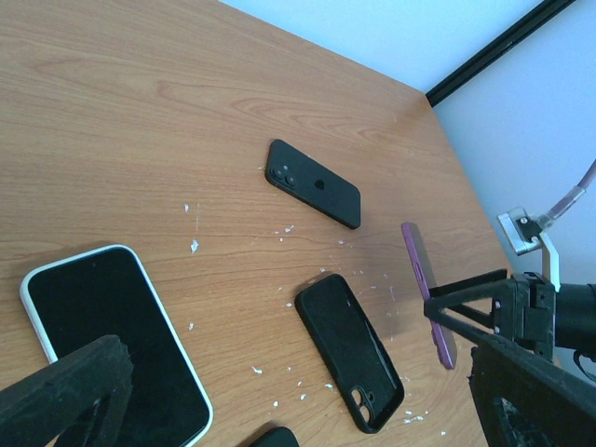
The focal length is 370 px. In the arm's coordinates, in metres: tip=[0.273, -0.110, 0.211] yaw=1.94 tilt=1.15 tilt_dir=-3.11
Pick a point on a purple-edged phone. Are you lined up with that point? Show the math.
Purple-edged phone: at (443, 340)
Going straight down, the gripper lands at: (109, 424)
Offset right in the image ≈ 0.253 m
Offset up in the image ≈ 0.079 m
Image right, in the arm's axes = (cos(yaw), sin(yaw)) = (cos(1.94), sin(1.94)) = (-0.361, 0.933)
Image up, in the arm's axes = (-sin(yaw), cos(yaw)) = (-0.933, -0.361)
Move = offset right × image right + offset up × image up = 0.253 × (-0.361, 0.933) + 0.079 × (-0.933, -0.361) = (-0.165, 0.208) m
Goal = tip + move = (0.273, -0.110) + (-0.165, 0.208) = (0.108, 0.098) m
Distance to move = √((-0.165)² + 0.208²) = 0.265 m
Lined up (within 0.02 m)? 0.265 ≥ 0.02, so no
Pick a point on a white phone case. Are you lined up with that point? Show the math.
White phone case: at (25, 297)
Going straight down, the gripper lands at: (109, 424)
Offset right in the image ≈ -0.071 m
Offset up in the image ≈ 0.064 m
Image right, in the arm's axes = (cos(yaw), sin(yaw)) = (cos(1.94), sin(1.94)) = (-0.361, 0.933)
Image up, in the arm's axes = (-sin(yaw), cos(yaw)) = (-0.933, -0.361)
Move = offset right × image right + offset up × image up = -0.071 × (-0.361, 0.933) + 0.064 × (-0.933, -0.361) = (-0.034, -0.089) m
Goal = tip + move = (0.273, -0.110) + (-0.034, -0.089) = (0.239, -0.199) m
Distance to move = √((-0.034)² + (-0.089)²) = 0.095 m
Lined up (within 0.02 m)? 0.095 ≥ 0.02, so no
